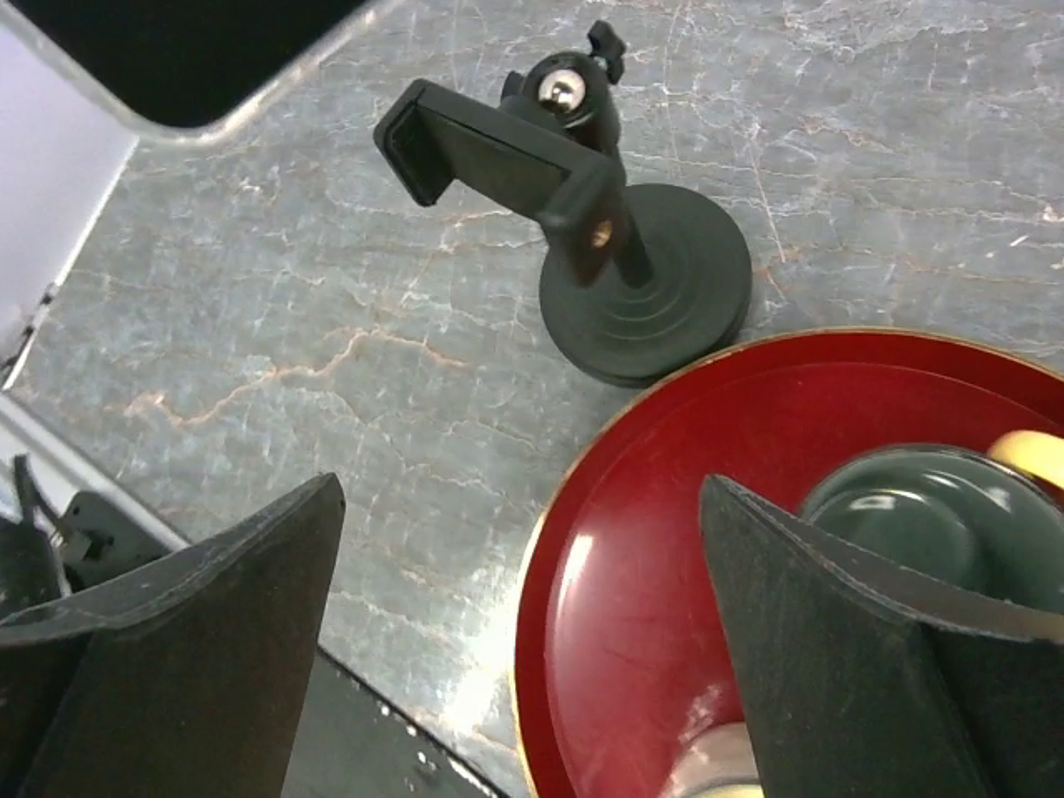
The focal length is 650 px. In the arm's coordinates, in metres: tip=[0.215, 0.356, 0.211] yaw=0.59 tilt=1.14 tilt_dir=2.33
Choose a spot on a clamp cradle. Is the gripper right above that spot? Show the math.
Clamp cradle: pixel (649, 278)
Where the gripper would land: (650, 529)
Offset right in the picture ≈ 0.009 m
Offset up in the picture ≈ 0.124 m
Picture right, in the arm's axes = (cos(yaw), sin(yaw)) = (cos(0.59), sin(0.59)) = (0.831, 0.556)
Picture up, in the arm's axes = (-sin(yaw), cos(yaw)) = (-0.556, 0.831)
Move = offset right · picture right + offset up · picture up = 0.009 · (0.831, 0.556) + 0.124 · (-0.556, 0.831) = (-0.061, 0.108) m
Goal = tip + move = (0.215, 0.356) + (-0.061, 0.108) = (0.154, 0.464) m
Distance to move = √((-0.061)² + 0.108²) = 0.124 m
Lined up (within 0.02 m)? 0.124 ≥ 0.02, so no
